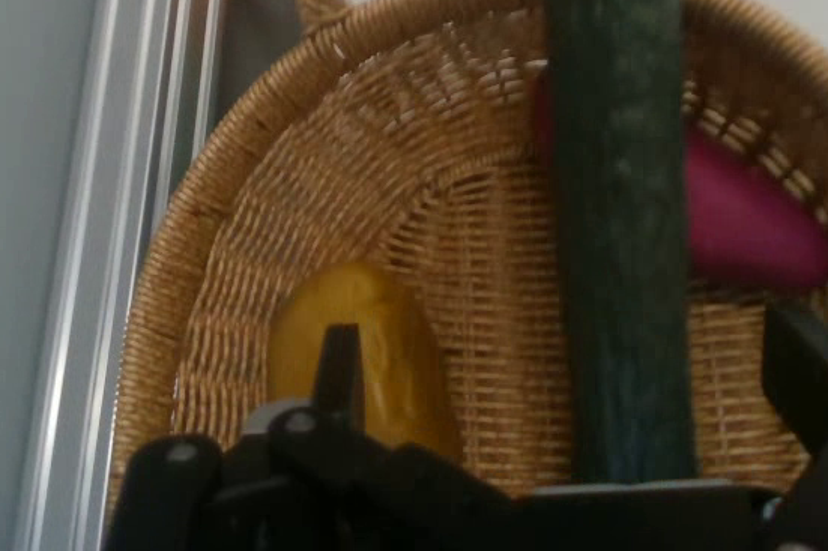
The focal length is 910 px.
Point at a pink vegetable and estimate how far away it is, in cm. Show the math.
Pixel: (753, 236)
Endpoints: (712, 278), (774, 181)
Apparent size = sqrt((774 - 712)^2 + (278 - 181)^2) = 115 px
True size ≈ 3.6 cm
Depth = focal length * true size / apparent size = 910 * 3.6 / 115 = 28.5 cm
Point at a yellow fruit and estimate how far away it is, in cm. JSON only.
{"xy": [406, 385], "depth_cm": 28.8}
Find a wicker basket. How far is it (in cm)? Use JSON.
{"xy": [379, 146], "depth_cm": 35.0}
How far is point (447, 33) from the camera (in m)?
0.33
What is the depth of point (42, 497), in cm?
45.3
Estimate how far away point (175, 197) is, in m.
0.33
